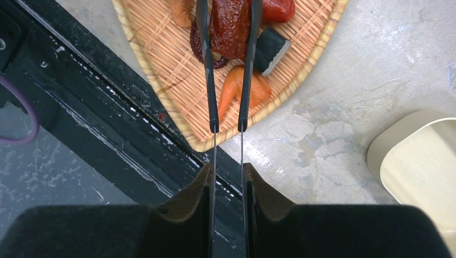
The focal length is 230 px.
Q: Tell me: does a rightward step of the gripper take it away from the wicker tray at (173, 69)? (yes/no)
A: yes
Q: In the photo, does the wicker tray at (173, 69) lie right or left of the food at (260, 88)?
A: left
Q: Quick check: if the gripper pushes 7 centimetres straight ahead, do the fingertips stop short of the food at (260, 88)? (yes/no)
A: yes
